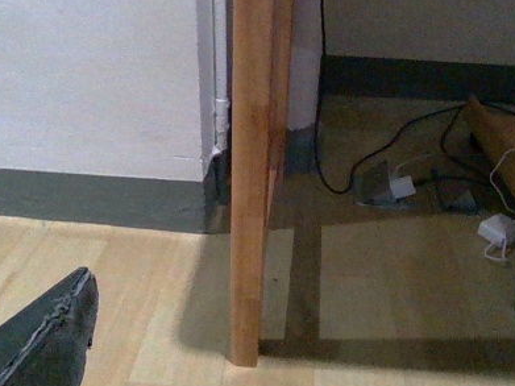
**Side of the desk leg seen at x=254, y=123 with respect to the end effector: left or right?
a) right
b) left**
b) left

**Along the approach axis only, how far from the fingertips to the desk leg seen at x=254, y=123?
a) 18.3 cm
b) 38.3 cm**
b) 38.3 cm

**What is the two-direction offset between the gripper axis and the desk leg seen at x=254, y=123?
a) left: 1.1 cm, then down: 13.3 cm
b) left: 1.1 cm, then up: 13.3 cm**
a) left: 1.1 cm, then down: 13.3 cm

